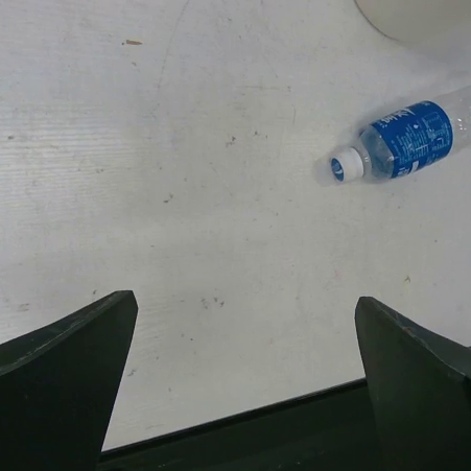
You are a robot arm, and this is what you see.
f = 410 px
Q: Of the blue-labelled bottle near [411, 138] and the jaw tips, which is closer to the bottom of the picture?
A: The jaw tips are nearer the bottom of the picture than the blue-labelled bottle near [411, 138].
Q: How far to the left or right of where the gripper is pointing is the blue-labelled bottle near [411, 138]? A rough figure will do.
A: Around 6in to the right.
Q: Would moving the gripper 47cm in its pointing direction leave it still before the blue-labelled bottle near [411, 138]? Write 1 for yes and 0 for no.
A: 0
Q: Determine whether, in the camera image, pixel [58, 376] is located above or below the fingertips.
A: Pixel [58, 376] appears below the fingertips in the camera image.
